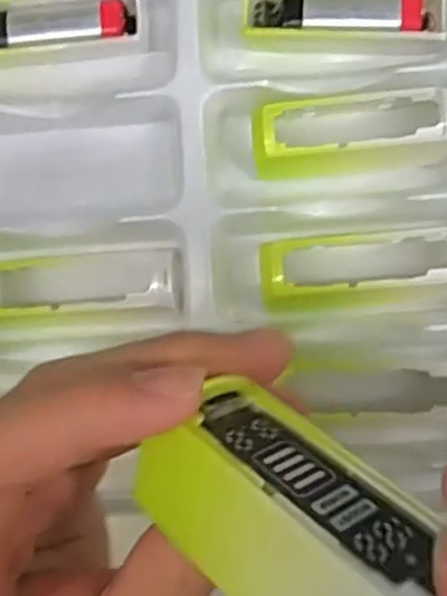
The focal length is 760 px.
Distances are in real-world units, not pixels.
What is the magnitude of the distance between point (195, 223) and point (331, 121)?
0.070m

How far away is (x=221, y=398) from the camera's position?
15.4 cm

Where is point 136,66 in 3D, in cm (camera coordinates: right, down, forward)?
(-3.7, -9.9, 31.7)

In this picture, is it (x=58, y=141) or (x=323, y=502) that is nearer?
(x=323, y=502)

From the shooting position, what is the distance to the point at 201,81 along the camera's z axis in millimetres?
296

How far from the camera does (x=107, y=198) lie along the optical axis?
32.6 centimetres

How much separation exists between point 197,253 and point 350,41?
104mm

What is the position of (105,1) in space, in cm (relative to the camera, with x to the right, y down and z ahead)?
(-4.8, -12.1, 30.3)

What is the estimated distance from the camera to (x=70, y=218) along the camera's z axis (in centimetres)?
32.6

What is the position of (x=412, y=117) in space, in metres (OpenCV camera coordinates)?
(0.077, -0.073, 0.298)

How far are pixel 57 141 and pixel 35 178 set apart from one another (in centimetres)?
1.8

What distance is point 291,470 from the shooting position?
13.8 centimetres

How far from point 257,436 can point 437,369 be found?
0.488ft

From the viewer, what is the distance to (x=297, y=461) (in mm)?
140

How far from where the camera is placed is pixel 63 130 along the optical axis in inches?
12.46

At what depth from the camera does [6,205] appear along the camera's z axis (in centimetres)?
32.2

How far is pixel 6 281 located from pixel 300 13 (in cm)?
16.3

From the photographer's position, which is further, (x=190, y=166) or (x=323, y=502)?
(x=190, y=166)

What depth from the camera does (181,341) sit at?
0.164 metres

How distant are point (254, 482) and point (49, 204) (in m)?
0.220
